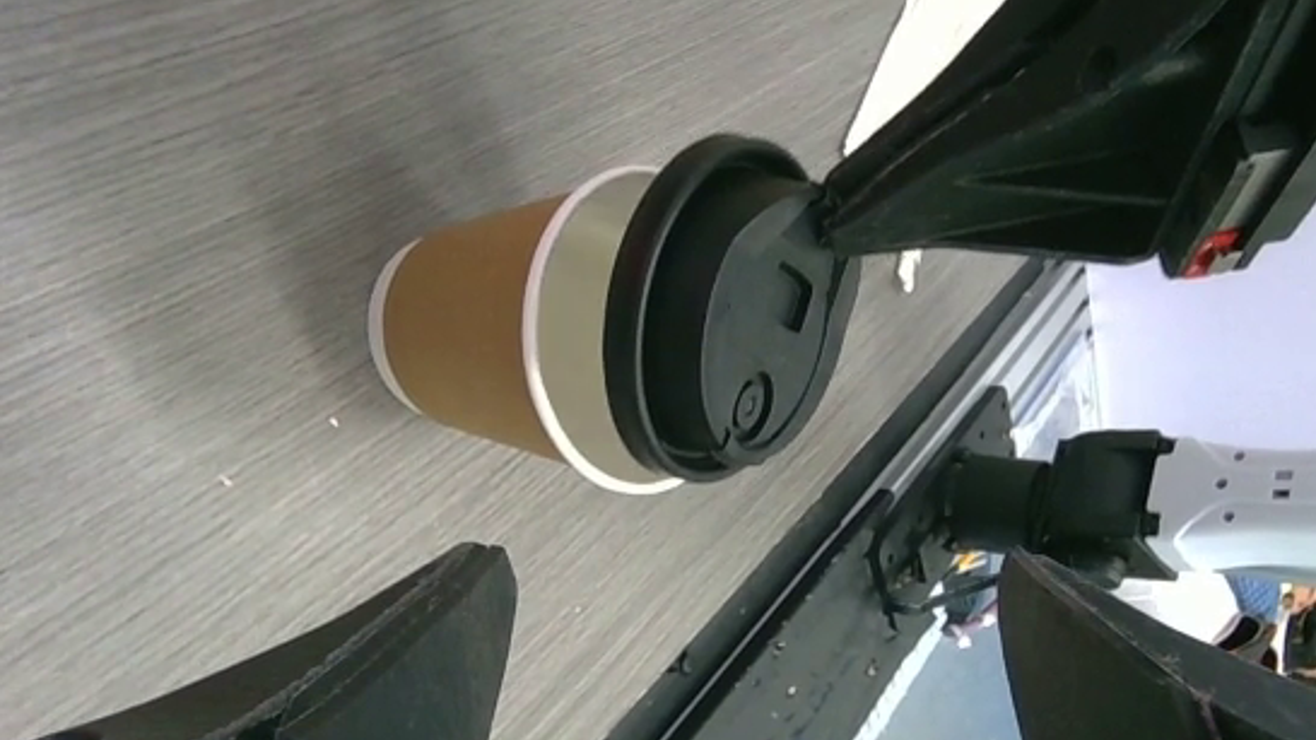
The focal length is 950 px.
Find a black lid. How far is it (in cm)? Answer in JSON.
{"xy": [731, 300], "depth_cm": 21.2}
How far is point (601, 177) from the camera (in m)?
0.24
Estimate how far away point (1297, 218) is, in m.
0.21
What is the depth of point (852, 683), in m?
0.54
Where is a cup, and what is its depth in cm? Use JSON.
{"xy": [485, 307], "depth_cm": 23.8}
